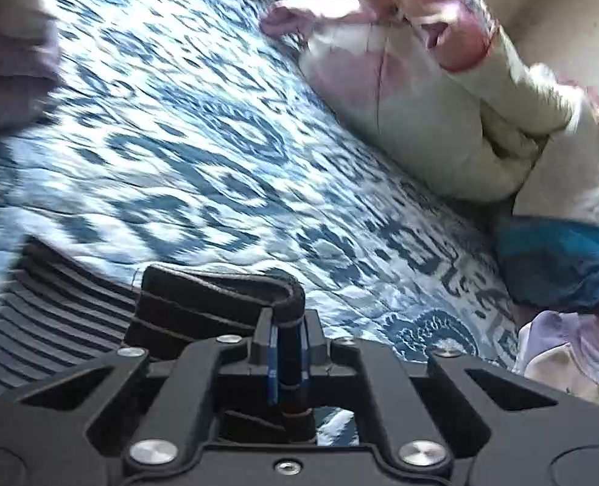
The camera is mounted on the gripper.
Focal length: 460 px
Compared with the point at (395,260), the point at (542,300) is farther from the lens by 0.214 meters.
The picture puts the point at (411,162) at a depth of 0.941 meters.
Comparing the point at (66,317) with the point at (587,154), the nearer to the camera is the point at (66,317).
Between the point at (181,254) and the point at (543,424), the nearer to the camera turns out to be the point at (543,424).
